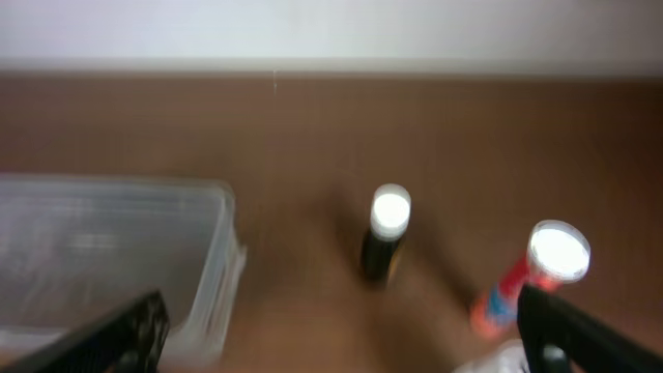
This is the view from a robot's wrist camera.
Which side of the fingers is the container at x=107, y=238 on, and how far over? Round it. Say it as you would aloud.
twenty-five centimetres left

Measured only along the gripper's pointing direction, how far away from the fingertips is the container at x=107, y=238? Round it. Say it as you would aloud.
twenty-four centimetres

